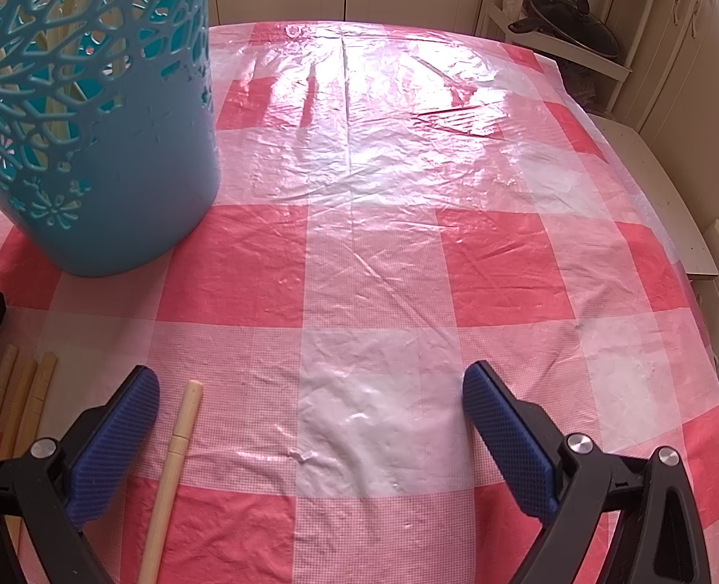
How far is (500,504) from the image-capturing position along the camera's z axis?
9.8 centimetres

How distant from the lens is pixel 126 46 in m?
0.062

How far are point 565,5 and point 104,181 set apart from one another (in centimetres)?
103.7

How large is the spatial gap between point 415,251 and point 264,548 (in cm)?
11.9

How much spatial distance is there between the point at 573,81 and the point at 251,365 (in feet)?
3.268

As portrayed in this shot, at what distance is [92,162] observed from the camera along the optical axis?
0.262ft

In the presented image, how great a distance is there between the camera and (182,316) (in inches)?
4.74

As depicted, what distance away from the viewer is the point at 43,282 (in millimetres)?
117

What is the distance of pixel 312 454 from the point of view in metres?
0.103

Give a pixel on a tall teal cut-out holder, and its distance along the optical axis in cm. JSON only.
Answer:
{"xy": [103, 178], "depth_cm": 8.7}

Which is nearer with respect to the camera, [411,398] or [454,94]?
[411,398]

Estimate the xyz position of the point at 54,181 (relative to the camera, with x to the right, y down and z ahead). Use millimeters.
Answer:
(-88, -32, 76)

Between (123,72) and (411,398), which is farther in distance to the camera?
(411,398)

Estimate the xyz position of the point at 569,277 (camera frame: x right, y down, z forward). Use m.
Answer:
(0.094, -0.005, 0.145)

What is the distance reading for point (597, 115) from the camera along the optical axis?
74.6 cm

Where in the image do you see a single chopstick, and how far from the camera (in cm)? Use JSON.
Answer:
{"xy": [175, 459], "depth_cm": 9.6}

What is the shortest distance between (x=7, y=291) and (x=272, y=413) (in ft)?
0.457

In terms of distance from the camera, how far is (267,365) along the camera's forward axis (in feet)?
0.381

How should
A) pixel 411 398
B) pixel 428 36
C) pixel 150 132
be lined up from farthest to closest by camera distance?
pixel 428 36 > pixel 411 398 > pixel 150 132
